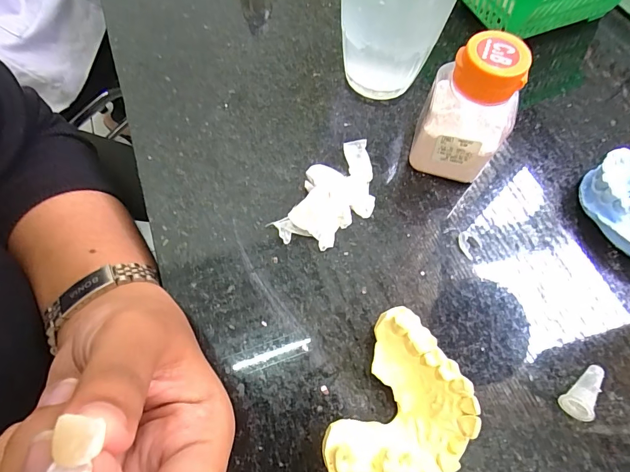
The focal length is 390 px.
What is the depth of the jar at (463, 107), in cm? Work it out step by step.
Endpoints: (498, 30), (449, 179)
True size: about 8.1 cm
Size in pixels = sqrt((498 - 449)^2 + (179 - 30)^2) = 157 px
Distance from the camera = focal length * true size / size in pixels = 390 * 8.1 / 157 = 20.1 cm
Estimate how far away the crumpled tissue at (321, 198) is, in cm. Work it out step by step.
Endpoints: (266, 226), (366, 145)
True size: about 7.1 cm
Size in pixels = sqrt((366 - 266)^2 + (226 - 145)^2) = 129 px
Distance from the camera = focal length * true size / size in pixels = 390 * 7.1 / 129 = 21.5 cm
